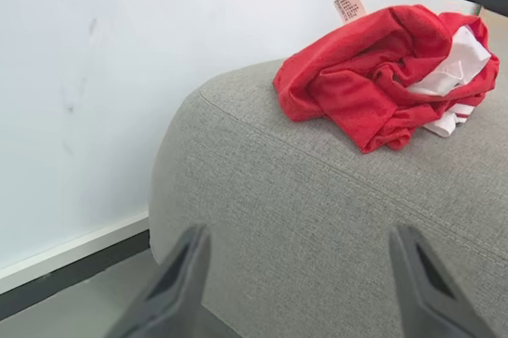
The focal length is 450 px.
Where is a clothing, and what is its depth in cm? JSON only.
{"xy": [346, 80], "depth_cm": 37.9}
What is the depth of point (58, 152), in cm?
50.8
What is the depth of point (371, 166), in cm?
38.1
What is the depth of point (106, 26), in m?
0.484
